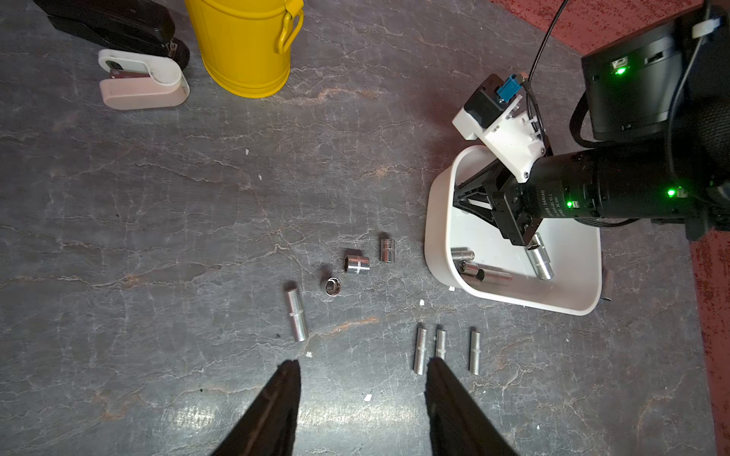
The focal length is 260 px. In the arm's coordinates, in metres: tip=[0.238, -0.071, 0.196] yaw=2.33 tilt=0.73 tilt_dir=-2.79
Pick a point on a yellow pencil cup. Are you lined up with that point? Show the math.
Yellow pencil cup: pixel (247, 32)
Where the gripper would land if lowered straight down: (304, 313)
Error right in the image ≈ -0.062 m
Error up in the image ≈ 0.218 m
Image right, in the arm's axes = (cos(yaw), sin(yaw)) = (cos(2.33), sin(2.33)) = (-0.688, 0.725)
Image up, in the arm's axes = (-sin(yaw), cos(yaw)) = (-0.725, -0.688)
Move = error right * image right + error up * image up = -0.062 * (-0.688, 0.725) + 0.218 * (-0.725, -0.688) = (-0.115, -0.195) m
Goal = tip + move = (0.238, -0.071) + (-0.115, -0.195) = (0.123, -0.266) m
Distance to move = sqrt((-0.115)^2 + (-0.195)^2) = 0.226 m
Lined up (within 0.02 m)? 0.226 >= 0.02, so no
